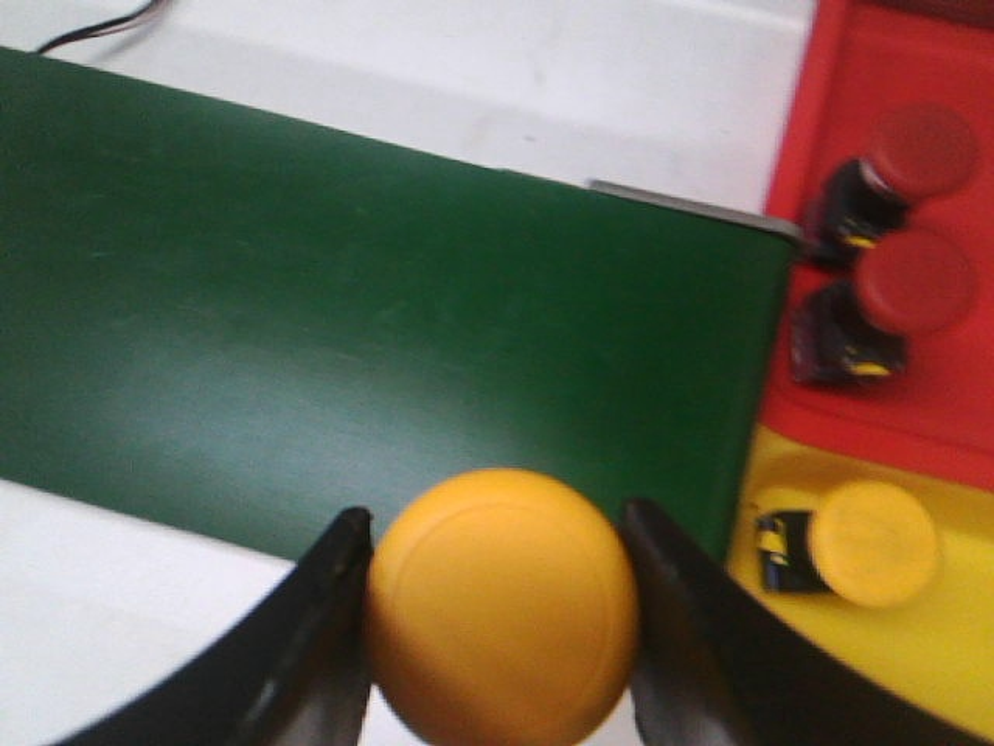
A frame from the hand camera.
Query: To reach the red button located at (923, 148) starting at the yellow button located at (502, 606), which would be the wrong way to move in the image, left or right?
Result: Left
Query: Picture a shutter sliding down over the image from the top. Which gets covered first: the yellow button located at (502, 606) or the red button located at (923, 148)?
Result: The red button
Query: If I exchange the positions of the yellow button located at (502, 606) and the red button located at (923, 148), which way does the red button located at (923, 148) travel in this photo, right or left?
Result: Left
